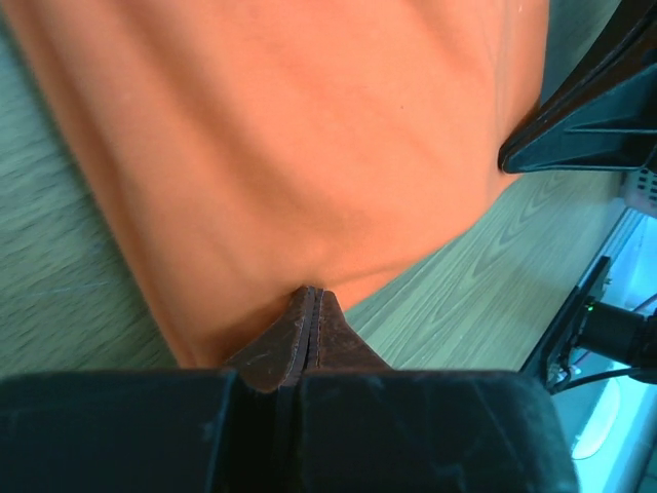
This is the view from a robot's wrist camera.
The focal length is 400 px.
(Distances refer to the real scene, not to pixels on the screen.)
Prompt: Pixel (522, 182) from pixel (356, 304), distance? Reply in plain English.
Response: Straight line: 6.6 in.

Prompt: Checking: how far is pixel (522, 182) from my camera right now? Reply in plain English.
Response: It's 10.8 in away.

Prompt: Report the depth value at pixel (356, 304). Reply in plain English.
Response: Estimated at 7.2 in.

